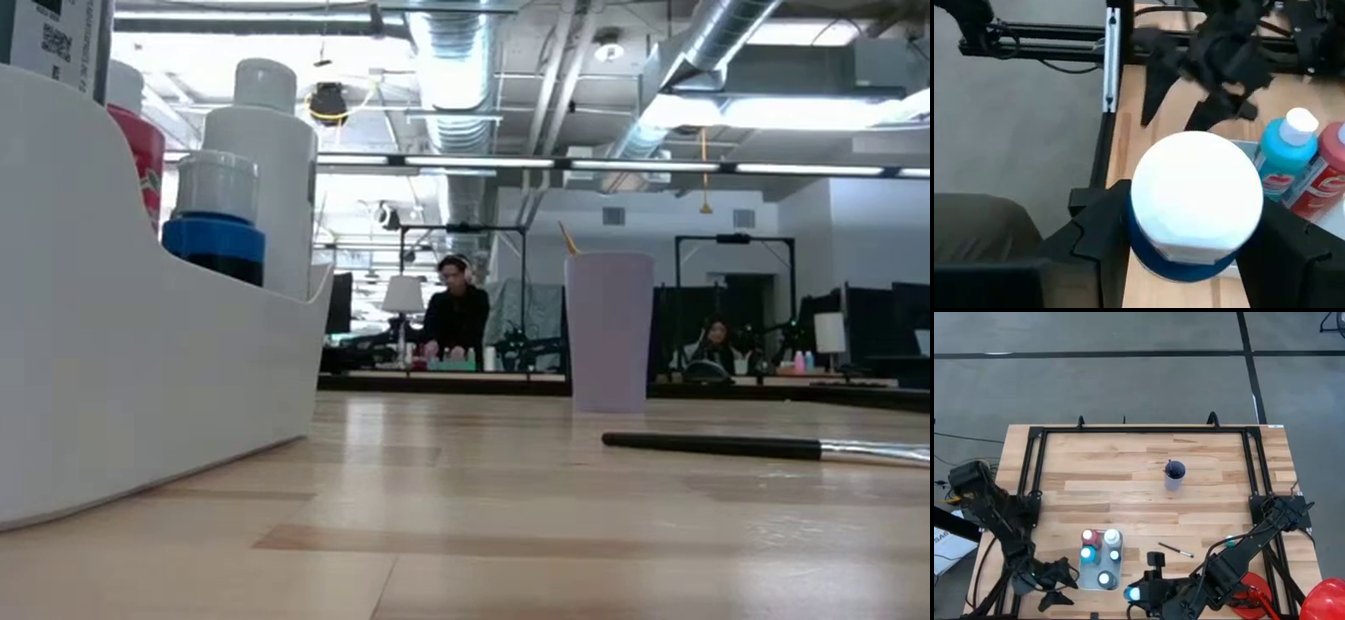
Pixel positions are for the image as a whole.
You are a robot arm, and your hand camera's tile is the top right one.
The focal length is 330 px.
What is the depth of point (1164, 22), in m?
0.62
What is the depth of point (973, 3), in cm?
48.8
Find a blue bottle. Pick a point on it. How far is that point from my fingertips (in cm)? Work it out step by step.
Where the fingertips would meet: pixel (1181, 194), depth ≈ 10.9 cm
Blue bottle: pixel (1195, 203), depth ≈ 7.1 cm
Ahead = object depth - fingertip depth = 7.1 - 10.9 = -3.8 cm
Right of the fingertips ≈ -0.1 cm
Down from the fingertips ≈ -0.4 cm
Distance = sqrt(ahead^2 + right^2 + down^2) = sqrt((-3.8)^2 + (-0.1)^2 + (-0.4)^2) = 3.8 cm
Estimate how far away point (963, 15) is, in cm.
49.7
